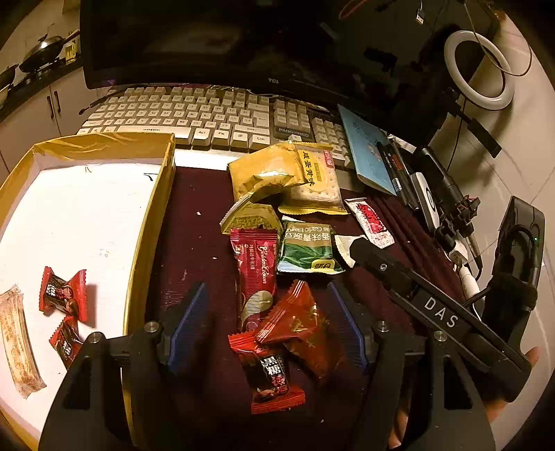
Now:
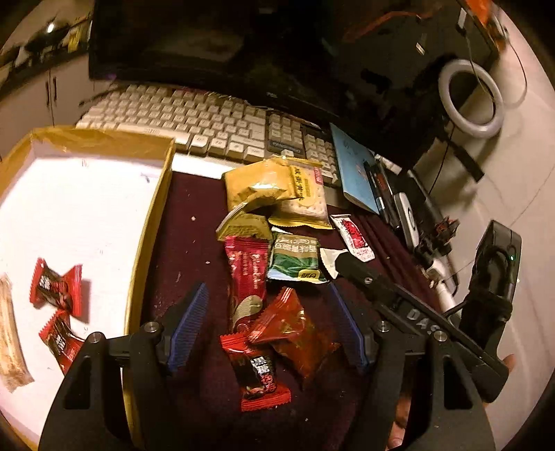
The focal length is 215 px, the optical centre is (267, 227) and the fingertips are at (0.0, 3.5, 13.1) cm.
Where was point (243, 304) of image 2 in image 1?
[251, 300]
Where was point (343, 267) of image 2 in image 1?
[359, 255]
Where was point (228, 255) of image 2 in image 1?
[234, 249]
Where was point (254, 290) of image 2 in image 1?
[263, 285]
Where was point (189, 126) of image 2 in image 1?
[190, 121]
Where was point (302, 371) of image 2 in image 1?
[317, 370]
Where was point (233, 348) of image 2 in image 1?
[242, 348]
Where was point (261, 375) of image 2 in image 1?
[271, 377]
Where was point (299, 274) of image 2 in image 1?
[313, 265]
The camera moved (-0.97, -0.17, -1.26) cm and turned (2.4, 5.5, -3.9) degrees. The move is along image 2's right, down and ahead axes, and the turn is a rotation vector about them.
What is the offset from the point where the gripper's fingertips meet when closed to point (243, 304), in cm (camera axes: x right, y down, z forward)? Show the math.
Same point in image 1: (251, 300)
Lens distortion: small
With the camera's turn undone = (251, 300) rotated by (-2.4, -5.5, 3.9) degrees = (224, 309)
Shift in x = 224 - 243 = -19 px
Pixels from centre = 224 - 267 = -43 px
Depth = (focal length * move right - pixels from centre * move ahead) / shift = (215 * (-0.97) - (-43) * (-1.26)) / (-19) = (-208.55 - 54.18) / (-19) = -262.73 / (-19) = 13.8 cm
Right of the camera ~ -1.6 cm
Down from the camera ~ 5.2 cm
From the fingertips = (right, down, depth) - fingertips = (-1.6, 5.2, 13.8) - (0.0, 3.5, 13.1) = (-1.6, 1.7, 0.7) cm
If I closed now, would that point be between the fingertips? no
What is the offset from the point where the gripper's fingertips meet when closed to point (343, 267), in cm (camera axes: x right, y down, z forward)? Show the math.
Same point in image 1: (359, 255)
Lens distortion: small
With the camera's turn undone = (359, 255) rotated by (-2.4, -5.5, 3.9) degrees = (334, 268)
Shift in x = 334 - 343 = -9 px, too small to triangulate
Depth ~ 15.7 cm
Right of the camera ~ 5.9 cm
Down from the camera ~ 3.1 cm
From the fingertips = (right, down, depth) - fingertips = (5.9, 3.1, 15.7) - (0.0, 3.5, 13.1) = (5.9, -0.4, 2.6) cm
If I closed now, would that point be between the fingertips? no
